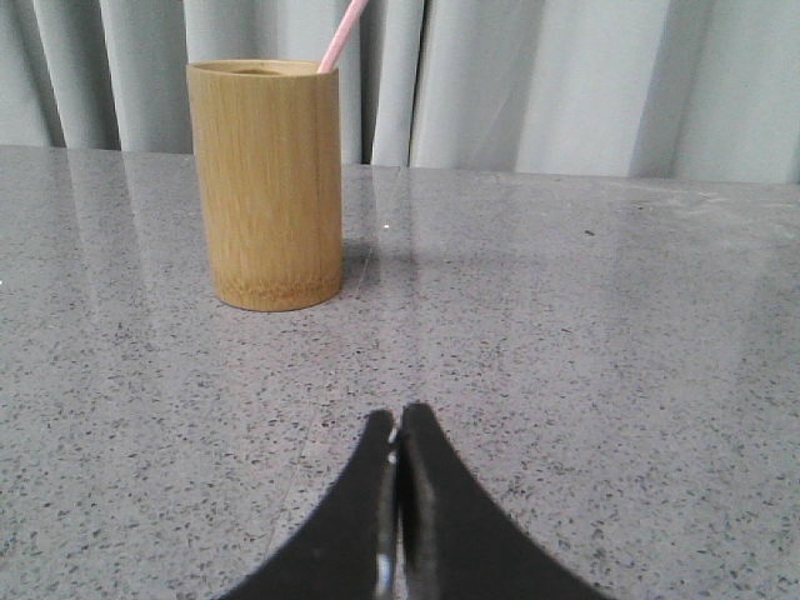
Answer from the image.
### width of the bamboo holder seen at (265, 181)? Give it in inches. Round it.
3

### What would the bamboo holder seen at (265, 181) measure tip to tip? Give it in inches. Round it.
6

